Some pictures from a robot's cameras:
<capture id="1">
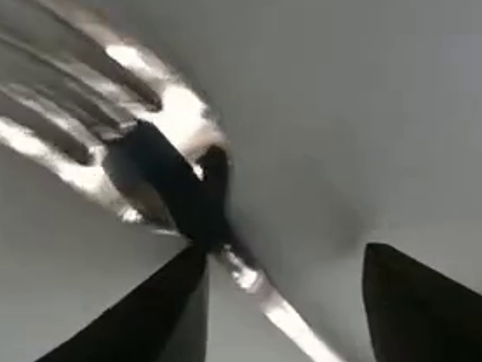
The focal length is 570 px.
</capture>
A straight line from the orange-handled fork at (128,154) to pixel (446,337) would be 5.4 centimeters long.
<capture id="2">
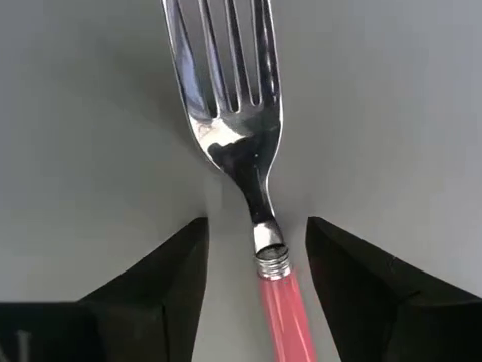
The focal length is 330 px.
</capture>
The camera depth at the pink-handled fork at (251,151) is 9.2 centimeters.
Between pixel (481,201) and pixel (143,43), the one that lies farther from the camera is pixel (481,201).
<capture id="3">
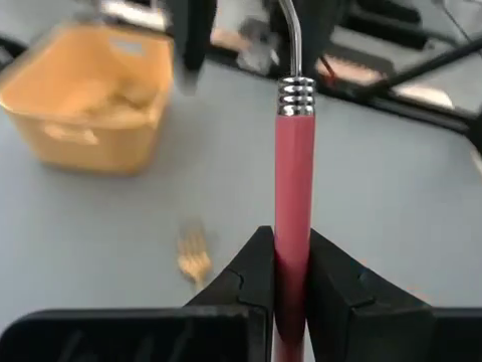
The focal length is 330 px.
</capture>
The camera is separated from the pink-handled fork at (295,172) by 7.8 centimeters.
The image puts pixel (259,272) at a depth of 7.2 centimeters.
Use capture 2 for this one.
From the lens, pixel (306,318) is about 12.7 centimeters away.
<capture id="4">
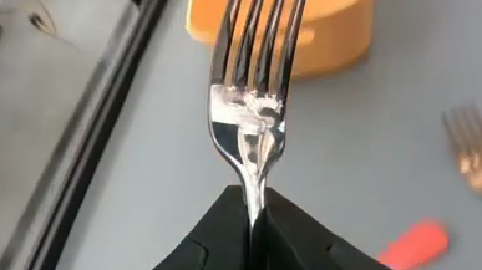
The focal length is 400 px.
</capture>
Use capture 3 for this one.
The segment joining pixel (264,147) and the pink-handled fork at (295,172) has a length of 36.5 centimeters.
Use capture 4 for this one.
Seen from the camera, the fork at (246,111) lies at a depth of 9.9 centimeters.
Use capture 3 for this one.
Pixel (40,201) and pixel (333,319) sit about 33.6 centimeters from each other.
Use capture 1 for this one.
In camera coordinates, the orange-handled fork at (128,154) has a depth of 9.1 centimeters.
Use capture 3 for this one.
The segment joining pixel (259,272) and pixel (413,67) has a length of 55.6 centimeters.
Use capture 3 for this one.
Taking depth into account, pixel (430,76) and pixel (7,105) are 56.1 centimeters apart.
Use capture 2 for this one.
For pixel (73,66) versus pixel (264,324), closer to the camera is pixel (73,66).
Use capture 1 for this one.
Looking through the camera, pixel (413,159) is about 10.0 centimeters away.
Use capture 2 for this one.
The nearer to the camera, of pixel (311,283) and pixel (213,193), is pixel (213,193).
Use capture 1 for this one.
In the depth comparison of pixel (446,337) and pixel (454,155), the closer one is pixel (446,337).
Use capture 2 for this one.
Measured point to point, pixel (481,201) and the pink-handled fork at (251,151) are 8.6 centimeters apart.
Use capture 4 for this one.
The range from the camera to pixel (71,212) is 35.3 centimeters.
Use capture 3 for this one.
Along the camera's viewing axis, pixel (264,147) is 44.0 centimeters out.
